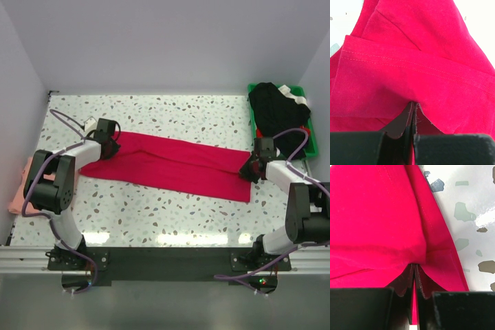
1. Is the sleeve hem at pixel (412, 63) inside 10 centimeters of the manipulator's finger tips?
yes
